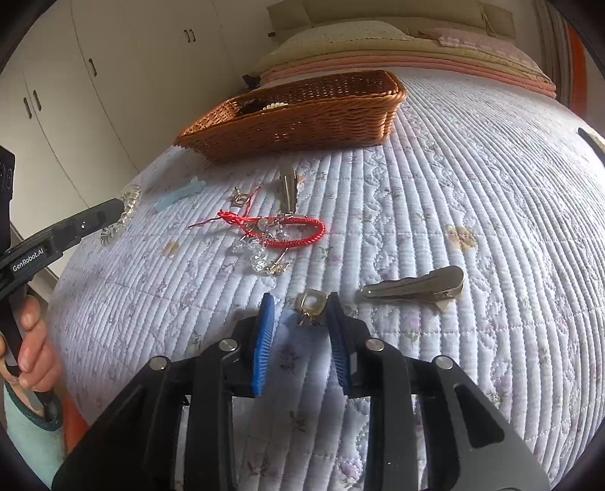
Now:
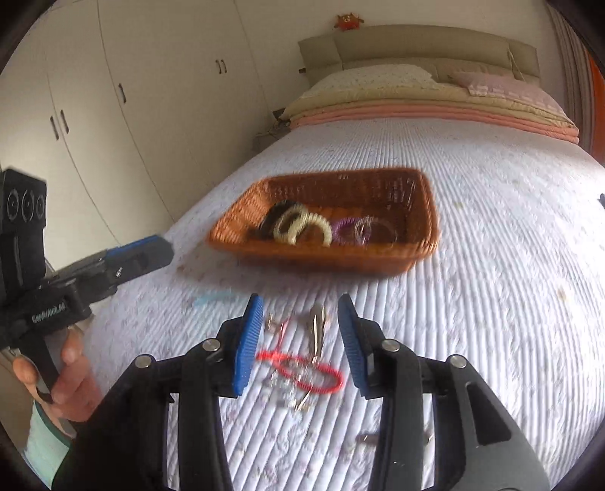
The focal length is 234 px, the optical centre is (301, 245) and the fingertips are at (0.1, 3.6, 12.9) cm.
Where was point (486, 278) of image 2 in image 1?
[467, 147]
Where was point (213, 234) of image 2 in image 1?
[180, 134]
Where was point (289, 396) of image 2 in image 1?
[259, 258]
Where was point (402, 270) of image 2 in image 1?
[376, 138]
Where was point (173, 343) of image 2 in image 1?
[133, 248]
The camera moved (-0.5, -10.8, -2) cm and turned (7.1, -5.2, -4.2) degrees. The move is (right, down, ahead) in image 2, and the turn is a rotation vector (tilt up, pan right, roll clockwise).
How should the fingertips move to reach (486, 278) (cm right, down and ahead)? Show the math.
In image 1: (467, 147)
Lens distortion: too large to triangulate
Estimated depth ~ 20.7 cm
Right of the camera ~ 21.5 cm
Down from the camera ~ 3.8 cm
From the fingertips = (right, down, depth) - fingertips = (21.5, 3.8, 20.7) - (0.1, 3.6, 12.9) = (21.4, 0.2, 7.8) cm
Between the fingers? no
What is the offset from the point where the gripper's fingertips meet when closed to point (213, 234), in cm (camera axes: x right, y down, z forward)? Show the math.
In image 1: (180, 134)
Lens distortion: too large to triangulate
Estimated depth ~ 30.6 cm
Right of the camera ~ -12.1 cm
Down from the camera ~ -1.6 cm
From the fingertips = (right, down, depth) - fingertips = (-12.1, -1.6, 30.6) - (0.1, 3.6, 12.9) = (-12.2, -5.2, 17.7) cm
Between the fingers? no
